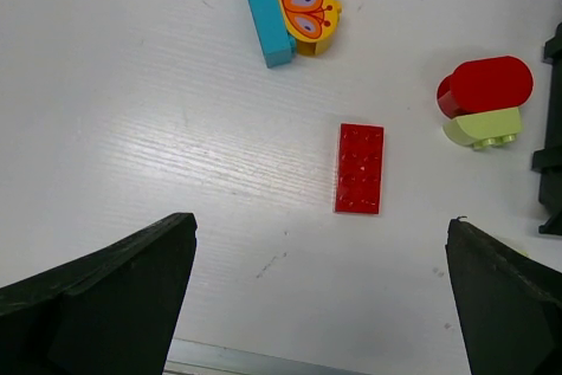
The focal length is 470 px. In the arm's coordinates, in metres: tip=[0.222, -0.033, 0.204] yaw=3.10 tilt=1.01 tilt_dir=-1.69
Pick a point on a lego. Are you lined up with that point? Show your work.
Lego: at (362, 142)
Spot straight below the gripper: (298, 229)
Gap right in the picture ≈ 0.043 m
Gap up in the picture ≈ 0.062 m
Picture right, in the arm's axes = (cos(yaw), sin(yaw)) = (cos(3.10), sin(3.10)) = (-0.999, 0.042)
Picture up, in the arm's axes = (-sin(yaw), cos(yaw)) = (-0.042, -0.999)
Move = gap right × picture right + gap up × picture up = 0.043 × (-0.999, 0.042) + 0.062 × (-0.042, -0.999) = (-0.046, -0.060) m
New position = tip + move = (0.222, -0.033) + (-0.046, -0.060) = (0.176, -0.093) m
Length of the move = √((-0.046)² + (-0.060)²) = 0.076 m
Lined up (within 0.02 m)? 0.076 ≥ 0.02, so no
